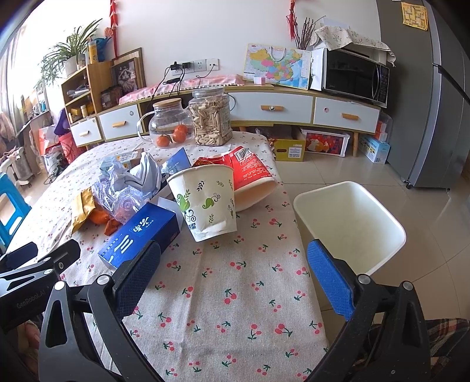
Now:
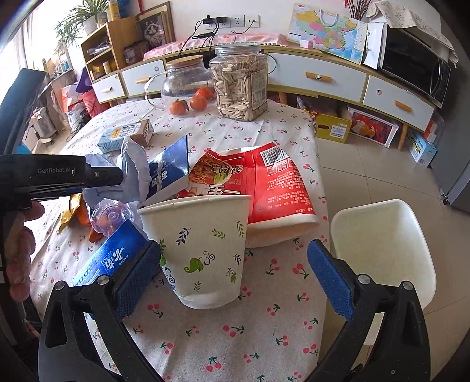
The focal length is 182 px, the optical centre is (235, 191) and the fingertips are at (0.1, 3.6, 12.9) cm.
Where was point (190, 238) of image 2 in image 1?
[204, 186]
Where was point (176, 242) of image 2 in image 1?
[197, 189]
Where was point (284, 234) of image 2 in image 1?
[257, 194]
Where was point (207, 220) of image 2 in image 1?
[213, 176]
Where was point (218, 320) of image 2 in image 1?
[225, 259]
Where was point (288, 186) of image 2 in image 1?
[254, 166]
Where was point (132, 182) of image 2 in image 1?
[151, 178]
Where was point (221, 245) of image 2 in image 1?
[222, 190]
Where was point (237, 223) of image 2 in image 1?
[229, 180]
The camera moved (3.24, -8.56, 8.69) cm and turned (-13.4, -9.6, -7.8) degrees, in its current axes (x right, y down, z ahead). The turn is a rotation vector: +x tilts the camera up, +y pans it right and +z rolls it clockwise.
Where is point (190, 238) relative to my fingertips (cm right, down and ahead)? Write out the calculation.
Match in image 1: (204, 186)
Lens distortion: small
Without the rotation = (204, 186) rotated by (13.4, 9.6, 7.8) degrees = (238, 141)
Shift in y = 141 - 238 = -97 px
Pixels from centre = 141 - 191 = -50 px
Depth = (focal length * move down - pixels from centre * move ahead) / shift = (182 * (-8.56) - (-50) * 8.69) / (-97) = (-1557.92 - (-434.5)) / (-97) = -1123.42 / (-97) = 11.6 cm
Right of the camera: about -3.0 cm
Down from the camera: about 3.1 cm
From the fingertips = (right, down, depth) - fingertips = (-3.0, 3.1, 11.6) - (0.1, 3.6, 12.9) = (-3.1, -0.5, -1.3) cm
Between the fingers? maybe
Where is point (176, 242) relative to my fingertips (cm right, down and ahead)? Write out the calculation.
Match in image 1: (197, 189)
Lens distortion: small
Without the rotation = (197, 189) rotated by (13.4, 9.6, 7.8) degrees = (231, 143)
Shift in y = 143 - 242 = -99 px
Pixels from centre = 143 - 191 = -48 px
Depth = (focal length * move down - pixels from centre * move ahead) / shift = (182 * (-8.56) - (-48) * 8.69) / (-99) = (-1557.92 - (-417.12)) / (-99) = -1140.8 / (-99) = 11.5 cm
Right of the camera: about -3.9 cm
Down from the camera: about 3.4 cm
From the fingertips = (right, down, depth) - fingertips = (-3.9, 3.4, 11.5) - (0.1, 3.6, 12.9) = (-4.0, -0.2, -1.4) cm
Between the fingers? maybe
